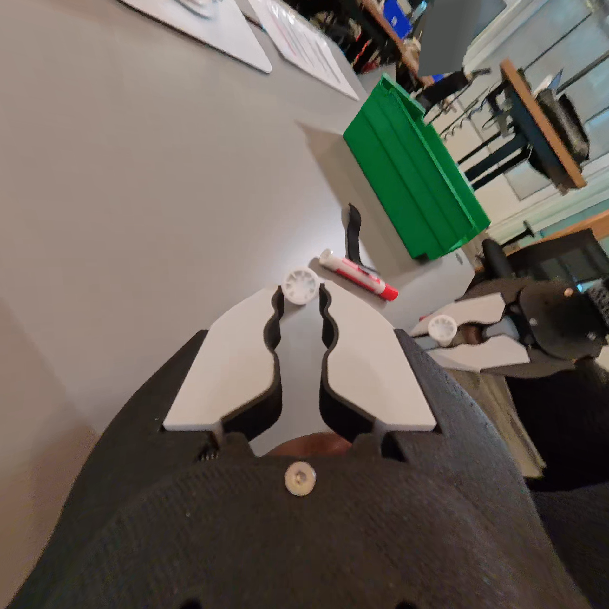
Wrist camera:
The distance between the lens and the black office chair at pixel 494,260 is 81.1 inches.
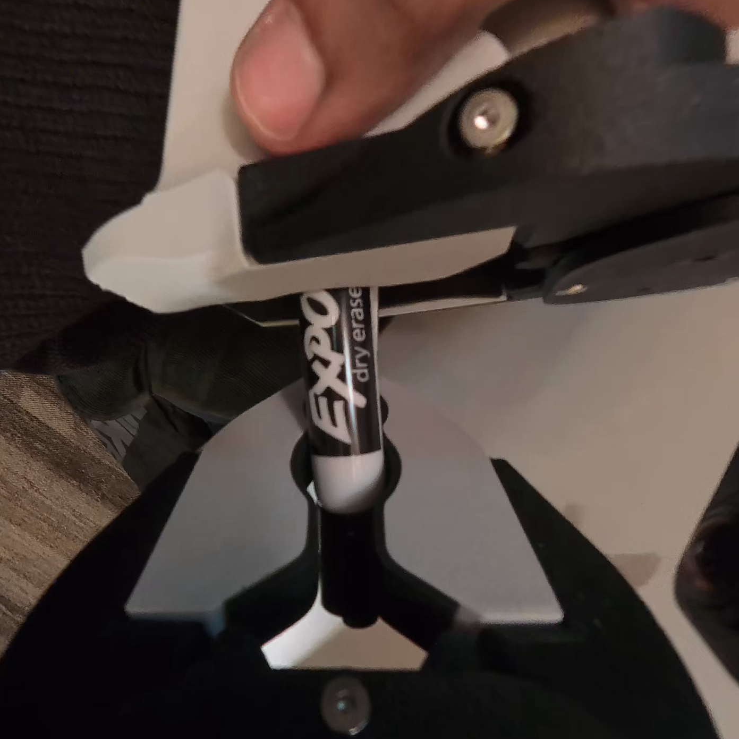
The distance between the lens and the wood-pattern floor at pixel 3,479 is 49.5 inches.
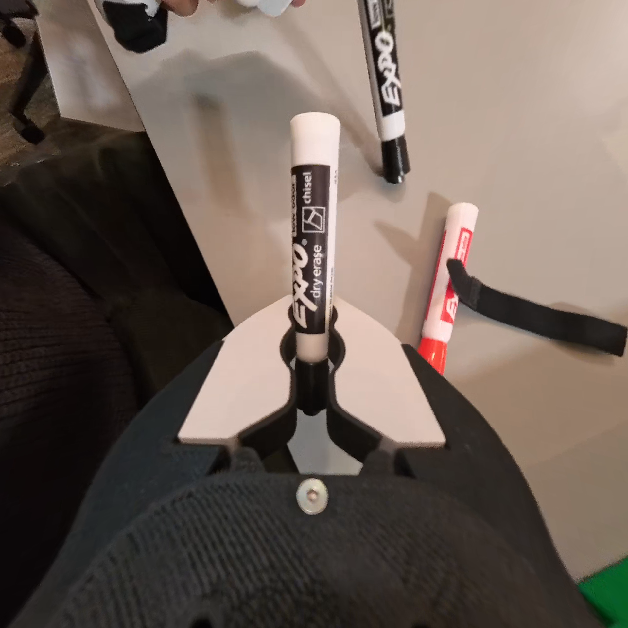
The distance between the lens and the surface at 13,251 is 7.3 inches.
